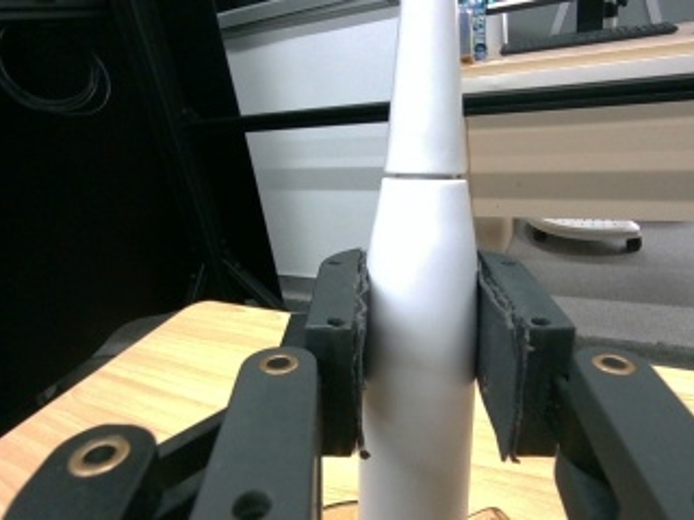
Give the pixel coordinates of a white electric toothbrush. If it isn't there, say "not visible". 419,326
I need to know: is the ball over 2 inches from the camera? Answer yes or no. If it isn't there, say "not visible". not visible
